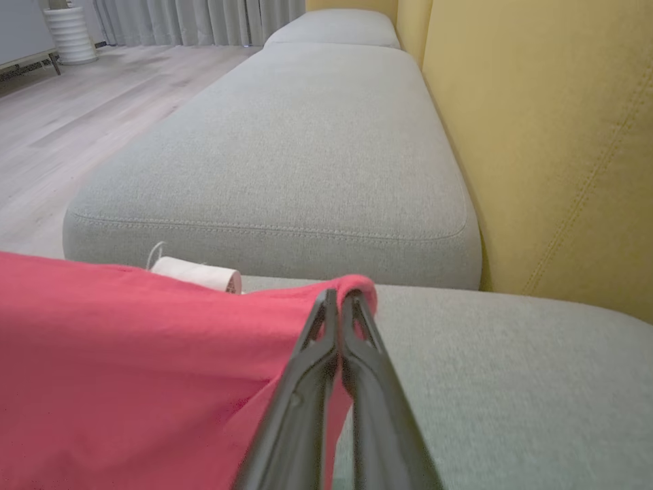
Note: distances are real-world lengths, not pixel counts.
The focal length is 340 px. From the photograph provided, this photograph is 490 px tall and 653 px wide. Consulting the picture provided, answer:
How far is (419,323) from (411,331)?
0.49 inches

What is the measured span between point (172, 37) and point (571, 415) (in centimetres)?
387.9

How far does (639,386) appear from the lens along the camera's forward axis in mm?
201

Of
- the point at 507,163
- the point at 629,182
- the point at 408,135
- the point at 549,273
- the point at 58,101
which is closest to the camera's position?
the point at 629,182

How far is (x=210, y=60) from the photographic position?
2.65 m

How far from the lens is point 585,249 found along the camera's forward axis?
31.6cm

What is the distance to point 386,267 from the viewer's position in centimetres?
38.0

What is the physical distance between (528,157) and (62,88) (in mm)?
2677

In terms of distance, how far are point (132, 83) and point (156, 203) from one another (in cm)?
224.0

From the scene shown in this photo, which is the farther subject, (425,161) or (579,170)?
(425,161)

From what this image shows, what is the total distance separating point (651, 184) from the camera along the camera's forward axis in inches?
10.36

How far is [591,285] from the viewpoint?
1.086ft

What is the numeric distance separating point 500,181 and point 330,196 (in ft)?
0.69

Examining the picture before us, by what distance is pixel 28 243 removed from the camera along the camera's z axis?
91.1 cm

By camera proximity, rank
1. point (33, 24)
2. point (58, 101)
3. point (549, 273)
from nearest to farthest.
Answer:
point (549, 273)
point (58, 101)
point (33, 24)

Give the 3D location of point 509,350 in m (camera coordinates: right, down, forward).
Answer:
(0.125, 0.072, 0.219)

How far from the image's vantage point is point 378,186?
16.62 inches

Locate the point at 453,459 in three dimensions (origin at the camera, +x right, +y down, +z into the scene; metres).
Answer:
(0.064, 0.108, 0.157)

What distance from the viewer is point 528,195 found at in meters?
0.36

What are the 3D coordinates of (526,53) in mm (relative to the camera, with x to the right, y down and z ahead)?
(230, -221, 390)

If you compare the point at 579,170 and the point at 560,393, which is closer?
the point at 560,393

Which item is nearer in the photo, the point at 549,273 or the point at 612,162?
the point at 612,162

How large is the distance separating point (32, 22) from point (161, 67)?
765 millimetres
